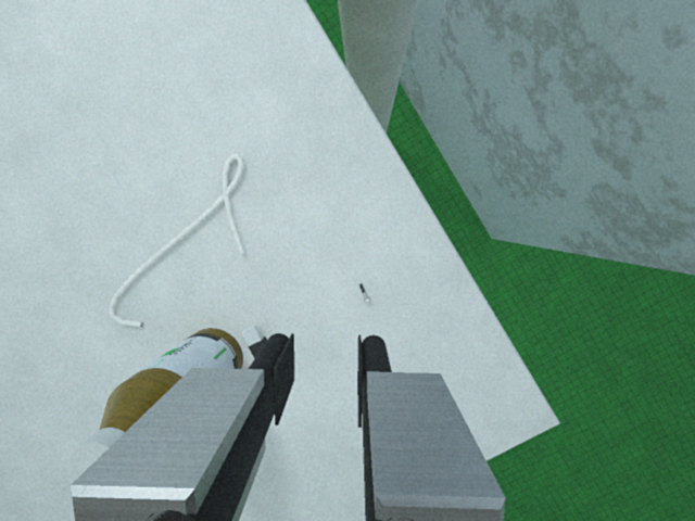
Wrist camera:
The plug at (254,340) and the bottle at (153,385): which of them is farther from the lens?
the plug
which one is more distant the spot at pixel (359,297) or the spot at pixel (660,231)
the spot at pixel (660,231)
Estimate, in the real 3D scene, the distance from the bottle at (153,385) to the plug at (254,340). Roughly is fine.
about 101 millimeters
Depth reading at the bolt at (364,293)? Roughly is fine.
about 313 millimeters
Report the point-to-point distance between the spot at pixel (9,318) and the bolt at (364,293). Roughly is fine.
about 363 millimeters
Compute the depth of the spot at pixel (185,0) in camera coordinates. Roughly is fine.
about 292 millimeters
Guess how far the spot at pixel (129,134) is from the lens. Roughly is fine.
about 310 millimeters
